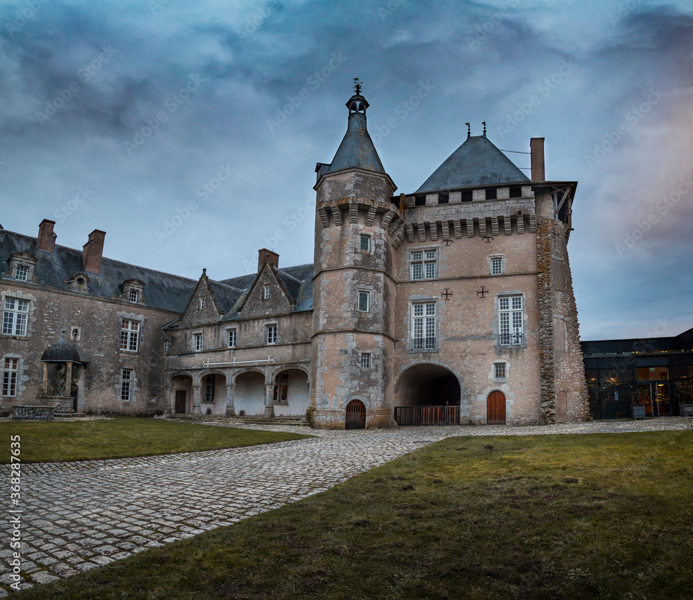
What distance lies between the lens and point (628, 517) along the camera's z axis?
5602 mm

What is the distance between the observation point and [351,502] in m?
7.06

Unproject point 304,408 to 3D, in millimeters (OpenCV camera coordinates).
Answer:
(-2204, 5719, 27875)

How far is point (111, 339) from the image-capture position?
31.6 m

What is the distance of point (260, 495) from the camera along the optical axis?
7.80 meters

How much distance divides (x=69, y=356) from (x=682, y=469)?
88.4 feet

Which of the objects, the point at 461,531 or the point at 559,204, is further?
the point at 559,204

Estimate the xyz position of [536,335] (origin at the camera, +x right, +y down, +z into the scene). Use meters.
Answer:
(8.32, 1.55, 23.19)

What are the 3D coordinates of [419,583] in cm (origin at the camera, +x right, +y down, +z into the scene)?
(58, 226, 422)

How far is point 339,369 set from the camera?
75.5 feet

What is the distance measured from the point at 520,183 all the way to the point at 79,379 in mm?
25422

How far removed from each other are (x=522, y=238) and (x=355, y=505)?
785 inches

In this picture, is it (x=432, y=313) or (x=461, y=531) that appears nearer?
(x=461, y=531)

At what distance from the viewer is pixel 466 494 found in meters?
7.17

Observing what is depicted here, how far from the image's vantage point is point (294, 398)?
93.6ft

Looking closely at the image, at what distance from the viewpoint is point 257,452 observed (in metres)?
13.6

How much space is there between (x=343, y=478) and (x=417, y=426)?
15187mm

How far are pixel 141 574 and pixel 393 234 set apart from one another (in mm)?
21855

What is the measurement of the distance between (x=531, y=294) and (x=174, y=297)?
2388 centimetres

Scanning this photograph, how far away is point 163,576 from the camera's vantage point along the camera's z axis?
14.4 ft

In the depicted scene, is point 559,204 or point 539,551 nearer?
point 539,551

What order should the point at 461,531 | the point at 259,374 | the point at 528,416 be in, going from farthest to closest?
the point at 259,374 > the point at 528,416 > the point at 461,531

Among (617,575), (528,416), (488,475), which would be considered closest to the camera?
(617,575)
